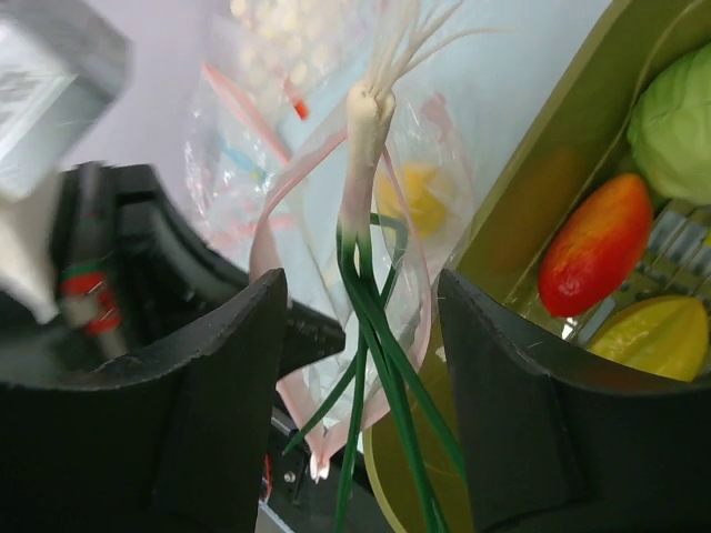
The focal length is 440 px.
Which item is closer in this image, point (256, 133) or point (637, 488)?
point (637, 488)

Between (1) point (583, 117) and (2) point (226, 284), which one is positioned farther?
(1) point (583, 117)

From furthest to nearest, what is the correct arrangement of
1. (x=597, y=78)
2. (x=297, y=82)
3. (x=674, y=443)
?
(x=297, y=82) > (x=597, y=78) > (x=674, y=443)

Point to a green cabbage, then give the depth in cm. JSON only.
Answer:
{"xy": [678, 122], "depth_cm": 24.4}

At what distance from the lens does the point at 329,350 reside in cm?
22.6

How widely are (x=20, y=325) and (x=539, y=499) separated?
162mm

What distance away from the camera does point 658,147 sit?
0.26m

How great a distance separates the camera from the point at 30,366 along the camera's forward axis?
13.6 cm

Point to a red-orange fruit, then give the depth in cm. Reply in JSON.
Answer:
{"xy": [594, 244], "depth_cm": 26.9}

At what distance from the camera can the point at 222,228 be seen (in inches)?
21.99

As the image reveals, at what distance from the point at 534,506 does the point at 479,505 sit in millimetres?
37

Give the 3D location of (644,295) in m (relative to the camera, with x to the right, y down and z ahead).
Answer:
(0.190, 0.020, 0.289)

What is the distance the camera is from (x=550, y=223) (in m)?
0.29

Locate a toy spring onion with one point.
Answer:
(367, 111)

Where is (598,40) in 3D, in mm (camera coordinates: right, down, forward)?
(120, -117, 219)

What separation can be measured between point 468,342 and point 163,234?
111 mm

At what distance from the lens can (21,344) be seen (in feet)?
0.45

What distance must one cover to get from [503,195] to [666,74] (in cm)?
13.0

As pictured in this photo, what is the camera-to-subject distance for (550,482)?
0.234 feet

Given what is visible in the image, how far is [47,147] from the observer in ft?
0.35
